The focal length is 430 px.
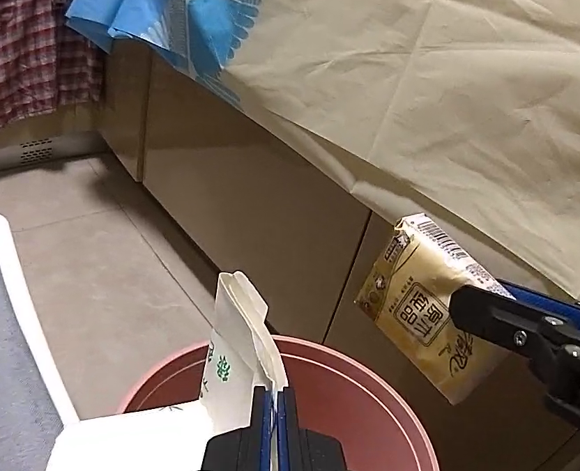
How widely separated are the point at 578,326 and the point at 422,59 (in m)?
0.24

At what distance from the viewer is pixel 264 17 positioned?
421 mm

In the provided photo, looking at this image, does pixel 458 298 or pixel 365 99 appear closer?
pixel 458 298

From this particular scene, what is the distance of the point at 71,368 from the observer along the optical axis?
23.94 inches

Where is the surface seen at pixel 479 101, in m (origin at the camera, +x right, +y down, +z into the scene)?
(0.135, -0.100, 0.278)

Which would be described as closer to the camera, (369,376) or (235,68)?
(369,376)

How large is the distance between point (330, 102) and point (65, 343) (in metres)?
0.58

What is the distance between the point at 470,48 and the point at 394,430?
317mm

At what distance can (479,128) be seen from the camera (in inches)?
11.06

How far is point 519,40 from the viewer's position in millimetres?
251

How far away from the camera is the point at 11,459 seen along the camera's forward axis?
18.1 cm

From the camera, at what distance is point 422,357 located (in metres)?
0.18

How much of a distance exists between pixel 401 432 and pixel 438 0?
1.184 ft

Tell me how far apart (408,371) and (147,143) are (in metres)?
0.71

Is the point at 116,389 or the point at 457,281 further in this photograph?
the point at 116,389

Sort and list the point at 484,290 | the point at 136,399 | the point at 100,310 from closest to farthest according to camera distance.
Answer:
1. the point at 484,290
2. the point at 136,399
3. the point at 100,310

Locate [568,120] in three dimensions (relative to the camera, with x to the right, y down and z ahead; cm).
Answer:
(18.0, -8.0, 23.1)

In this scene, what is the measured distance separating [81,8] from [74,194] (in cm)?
51.9

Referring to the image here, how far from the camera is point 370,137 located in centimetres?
35.0

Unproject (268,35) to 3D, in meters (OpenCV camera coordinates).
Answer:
(-0.021, -0.214, 0.421)

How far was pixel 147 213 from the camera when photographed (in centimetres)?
101.9

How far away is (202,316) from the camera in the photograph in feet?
2.54

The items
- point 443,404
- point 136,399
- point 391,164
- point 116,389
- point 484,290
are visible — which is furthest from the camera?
point 116,389
